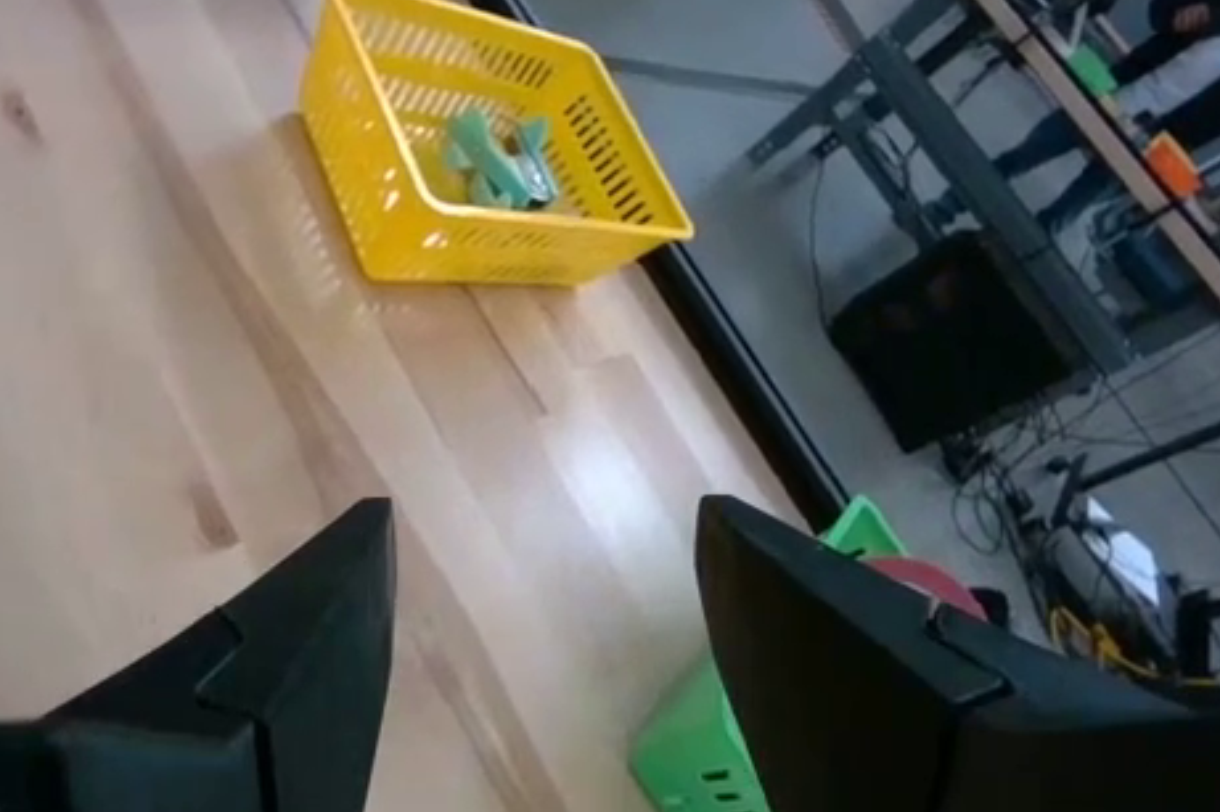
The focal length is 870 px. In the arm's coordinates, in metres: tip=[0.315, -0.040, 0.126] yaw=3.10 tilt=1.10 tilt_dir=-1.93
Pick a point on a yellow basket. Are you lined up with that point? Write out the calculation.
Yellow basket: at (488, 165)
Going straight down, the gripper lands at: (214, 780)
Error right in the image: about 0.065 m
Error up in the image: about 0.256 m
Image right, in the arm's axes = (cos(yaw), sin(yaw)) = (cos(3.10), sin(3.10)) = (-0.999, 0.042)
Image up, in the arm's axes = (-sin(yaw), cos(yaw)) = (-0.042, -0.999)
Move = error right * image right + error up * image up = 0.065 * (-0.999, 0.042) + 0.256 * (-0.042, -0.999) = (-0.076, -0.253) m
Target = tip + move = (0.315, -0.040) + (-0.076, -0.253) = (0.239, -0.293) m
Length of the move = sqrt((-0.076)^2 + (-0.253)^2) = 0.264 m
Lined up (within 0.02 m)? 0.264 >= 0.02, so no
